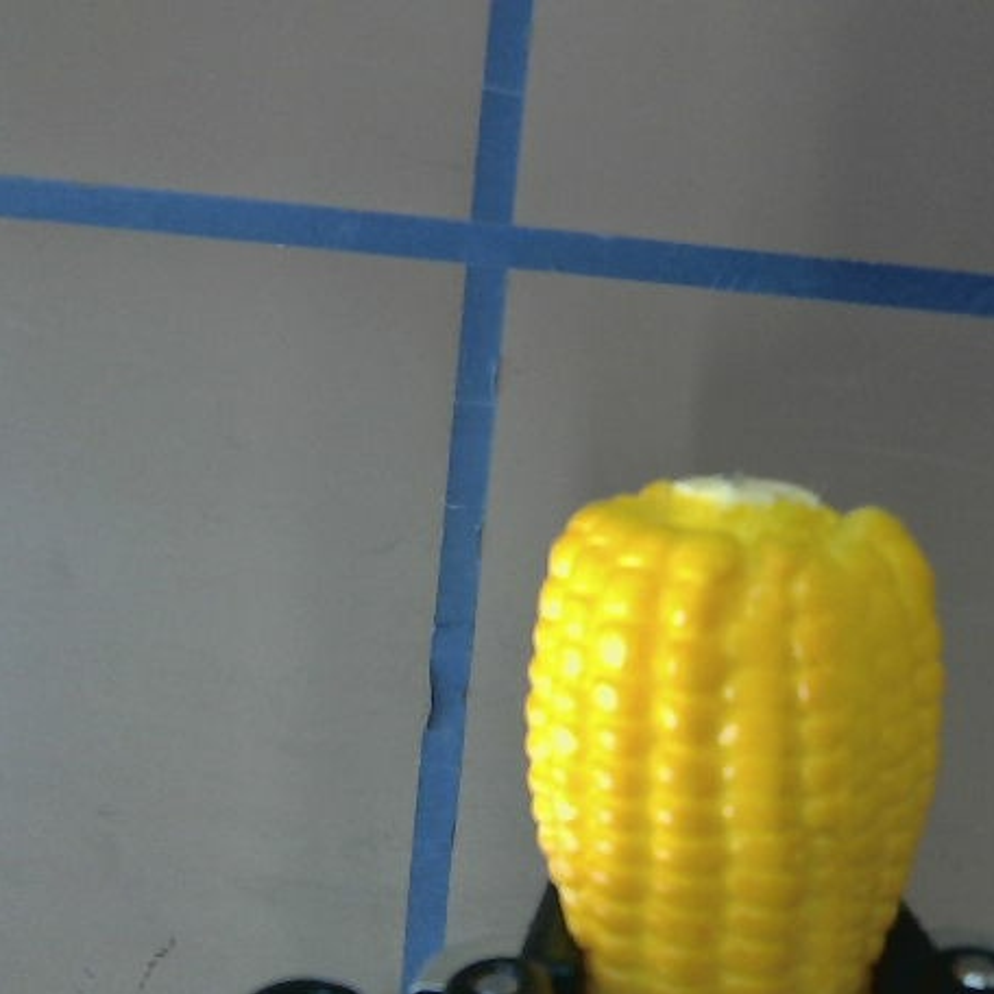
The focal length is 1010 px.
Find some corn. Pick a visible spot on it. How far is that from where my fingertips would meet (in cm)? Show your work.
Where the fingertips would meet: at (705, 888), depth ≈ 16.0 cm
Corn: at (735, 702), depth ≈ 10.9 cm
Ahead = object depth − fingertip depth = 10.9 − 16.0 = -5.1 cm
Right of the fingertips ≈ -0.1 cm
Down from the fingertips ≈ -3.9 cm
Straight-line distance = √(ahead² + right² + down²) = √((-5.1)² + (-0.1)² + (-3.9)²) = 6.4 cm
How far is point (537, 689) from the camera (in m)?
0.12
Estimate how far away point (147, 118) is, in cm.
23.5
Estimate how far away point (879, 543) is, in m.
0.12
